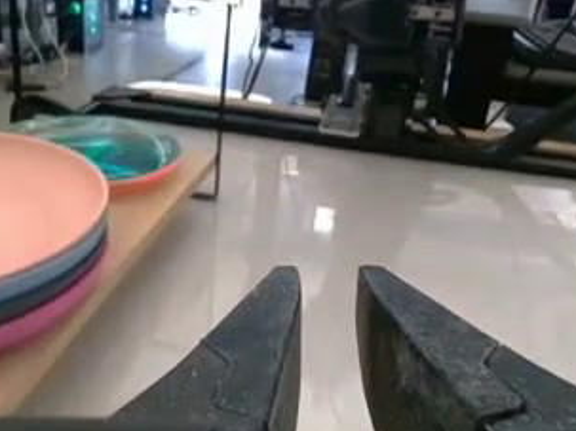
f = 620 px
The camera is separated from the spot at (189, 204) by 0.57 m.
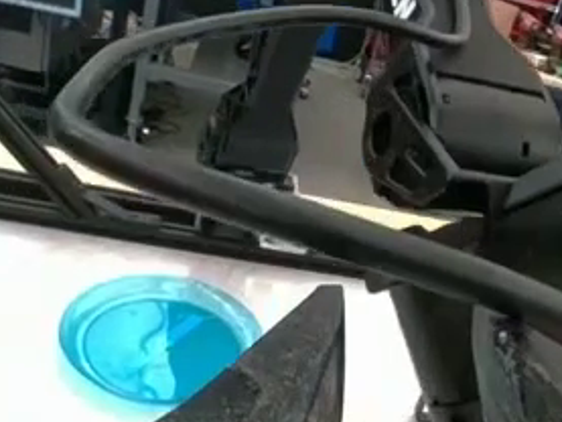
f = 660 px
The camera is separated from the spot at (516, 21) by 3.08 m.
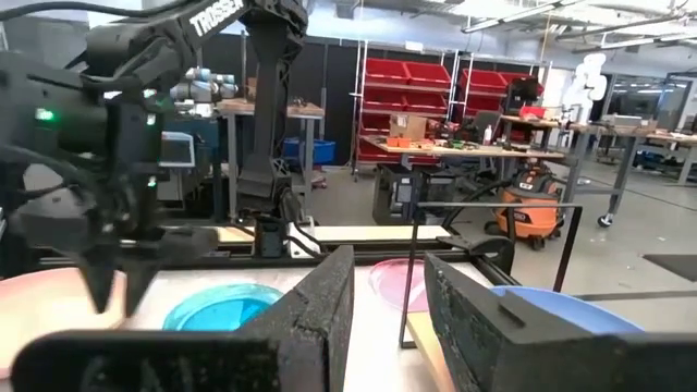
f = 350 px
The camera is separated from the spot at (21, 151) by 0.24 m.
